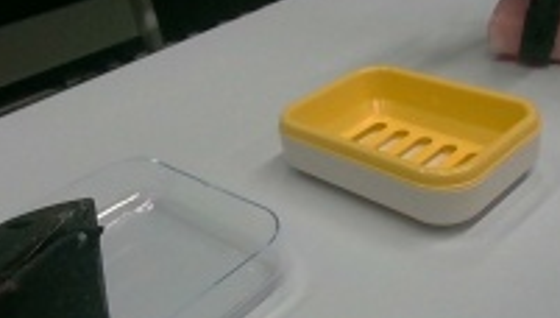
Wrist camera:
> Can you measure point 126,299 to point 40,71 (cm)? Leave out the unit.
175
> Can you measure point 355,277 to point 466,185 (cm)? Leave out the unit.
7
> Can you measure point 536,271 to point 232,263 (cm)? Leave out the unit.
14
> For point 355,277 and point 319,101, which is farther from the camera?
point 319,101
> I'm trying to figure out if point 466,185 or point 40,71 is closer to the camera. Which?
point 466,185
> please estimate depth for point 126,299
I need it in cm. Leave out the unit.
29
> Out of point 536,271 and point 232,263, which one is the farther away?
point 232,263
